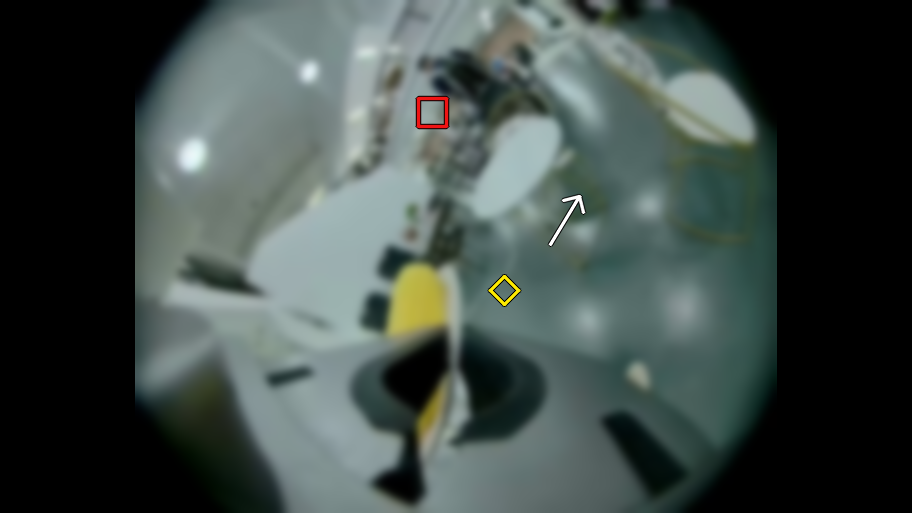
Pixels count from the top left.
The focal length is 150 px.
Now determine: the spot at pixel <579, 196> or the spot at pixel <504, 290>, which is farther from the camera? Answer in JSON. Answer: {"answer": "spot at pixel <504, 290>"}
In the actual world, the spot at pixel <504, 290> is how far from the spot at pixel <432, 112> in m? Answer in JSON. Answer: {"answer_m": 5.76}
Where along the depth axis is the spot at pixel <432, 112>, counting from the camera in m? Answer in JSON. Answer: {"answer_m": 3.86}
